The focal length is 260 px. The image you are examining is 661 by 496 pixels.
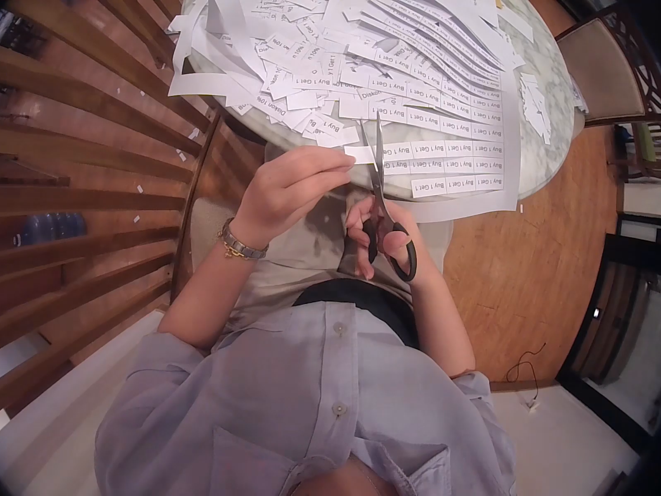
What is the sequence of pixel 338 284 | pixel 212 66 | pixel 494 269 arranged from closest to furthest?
pixel 212 66 < pixel 338 284 < pixel 494 269

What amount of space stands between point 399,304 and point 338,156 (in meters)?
0.238

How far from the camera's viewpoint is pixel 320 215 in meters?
0.355

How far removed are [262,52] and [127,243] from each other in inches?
24.92

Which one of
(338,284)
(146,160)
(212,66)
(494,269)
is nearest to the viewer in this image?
(212,66)

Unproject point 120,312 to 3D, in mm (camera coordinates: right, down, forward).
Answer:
(-674, 214, 594)

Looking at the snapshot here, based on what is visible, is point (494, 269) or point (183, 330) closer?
point (183, 330)

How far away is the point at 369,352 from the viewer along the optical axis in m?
0.224

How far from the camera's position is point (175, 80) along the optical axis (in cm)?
21.5

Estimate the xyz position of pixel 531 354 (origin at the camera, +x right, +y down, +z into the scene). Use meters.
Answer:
(1.315, 0.683, 1.148)

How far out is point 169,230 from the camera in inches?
30.09

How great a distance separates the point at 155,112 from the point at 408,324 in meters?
1.321

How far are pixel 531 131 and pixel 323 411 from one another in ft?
1.332

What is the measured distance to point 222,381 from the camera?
16.6 centimetres

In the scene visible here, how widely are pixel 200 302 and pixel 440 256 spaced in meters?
0.341

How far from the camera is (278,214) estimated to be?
0.613 feet

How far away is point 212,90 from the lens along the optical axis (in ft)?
0.696

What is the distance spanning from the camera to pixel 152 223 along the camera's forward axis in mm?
1016

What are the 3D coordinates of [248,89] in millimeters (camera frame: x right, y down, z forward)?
(-80, -159, 210)

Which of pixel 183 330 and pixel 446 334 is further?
pixel 446 334

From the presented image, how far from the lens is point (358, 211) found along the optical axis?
242 mm

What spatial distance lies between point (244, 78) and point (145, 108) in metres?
1.148
